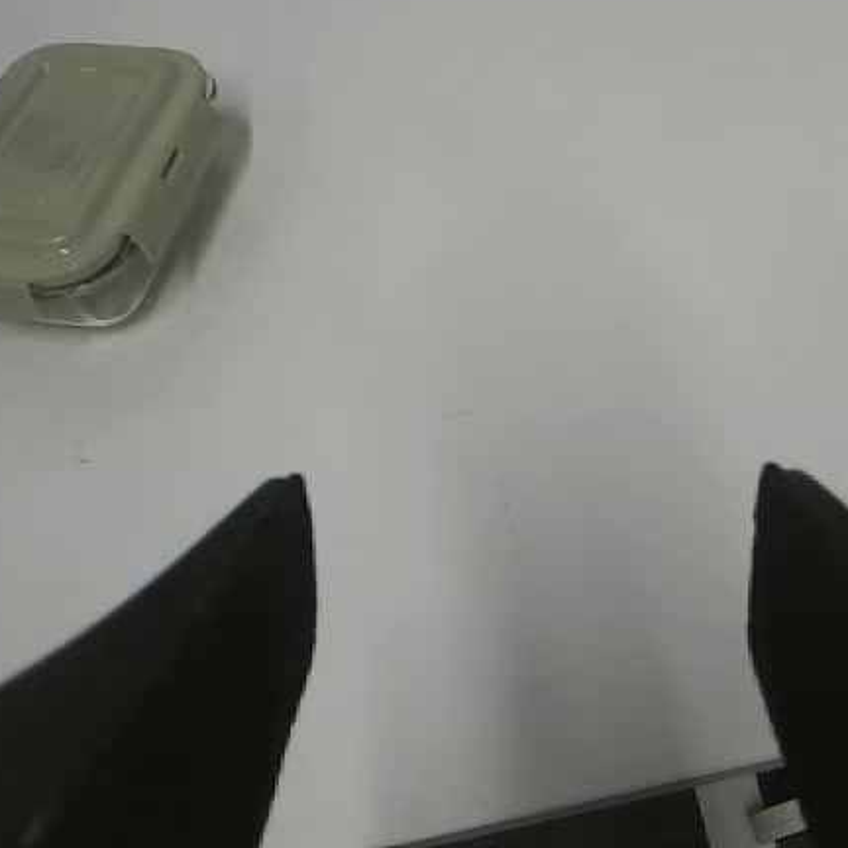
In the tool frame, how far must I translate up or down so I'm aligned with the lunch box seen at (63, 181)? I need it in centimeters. 3.1 cm down.
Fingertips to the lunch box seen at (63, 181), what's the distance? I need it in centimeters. 34.6 cm.
